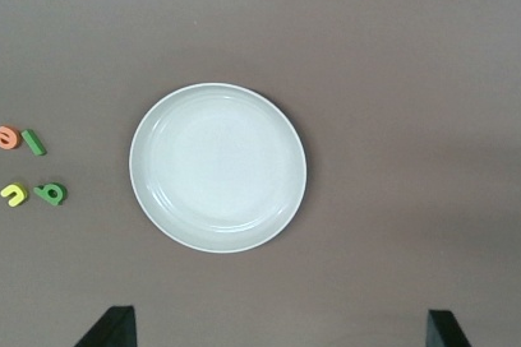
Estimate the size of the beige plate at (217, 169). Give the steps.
Physical size ≈ 19.9 cm
Edge pixels: (129, 168), (307, 168)
Size in the image = 307 - 129 = 178 px
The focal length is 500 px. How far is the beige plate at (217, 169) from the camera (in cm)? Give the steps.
Distance = focal length * physical size / size in the image = 500 * 19.9 / 178 = 55.9 cm
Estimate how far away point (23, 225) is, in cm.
59.9
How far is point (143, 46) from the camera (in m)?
0.546
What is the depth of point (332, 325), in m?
0.626
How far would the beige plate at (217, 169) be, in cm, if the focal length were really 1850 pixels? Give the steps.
Distance = focal length * physical size / size in the image = 1850 * 19.9 / 178 = 206.8 cm
